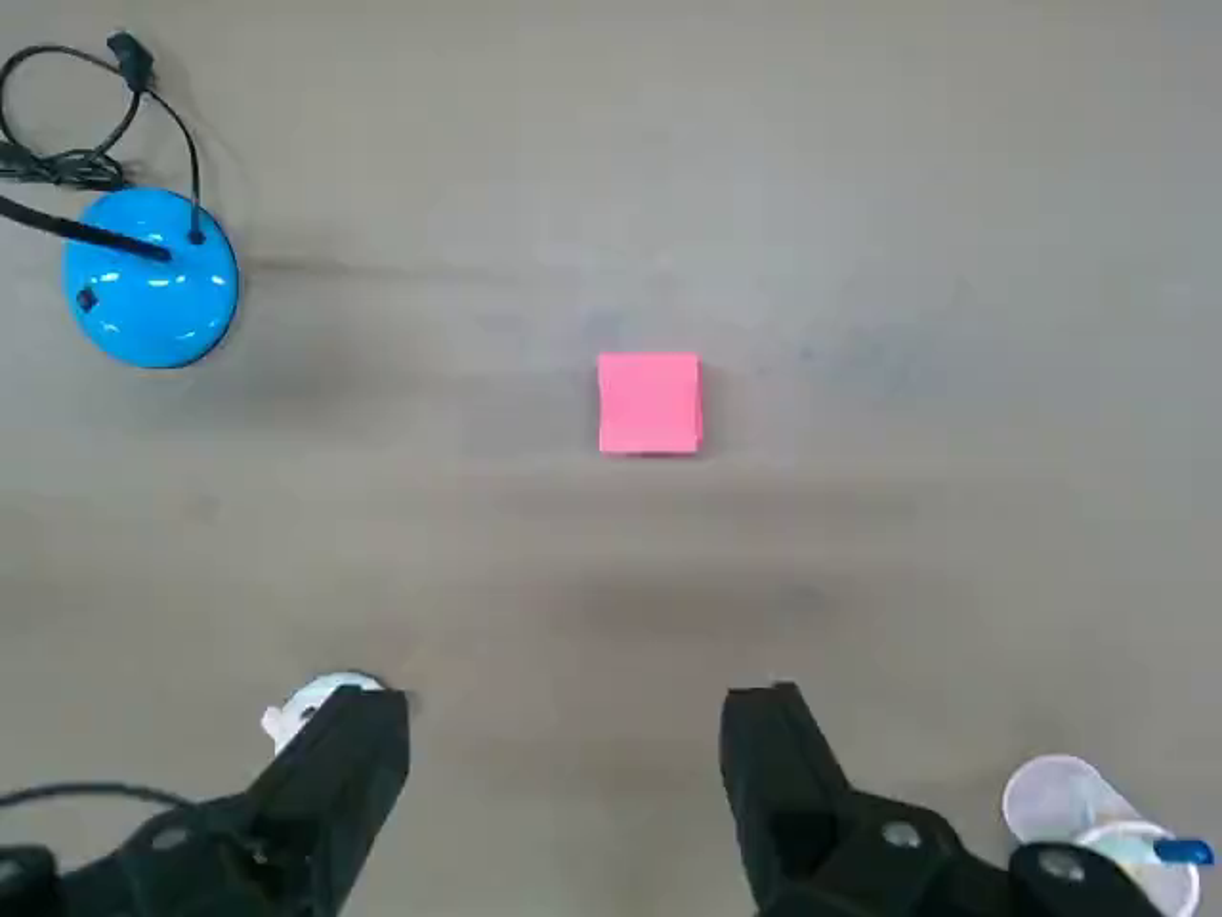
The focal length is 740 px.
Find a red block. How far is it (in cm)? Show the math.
Pixel: (652, 404)
Edges: (598, 404), (701, 404)
Size in pixels = 701 - 598 = 103 px
Physical size ≈ 6.3 cm
Depth = focal length × physical size / size in pixels = 740 × 6.3 / 103 = 45.3 cm
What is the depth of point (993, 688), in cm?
58.2
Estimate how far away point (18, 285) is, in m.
0.59
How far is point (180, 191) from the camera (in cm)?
57.6
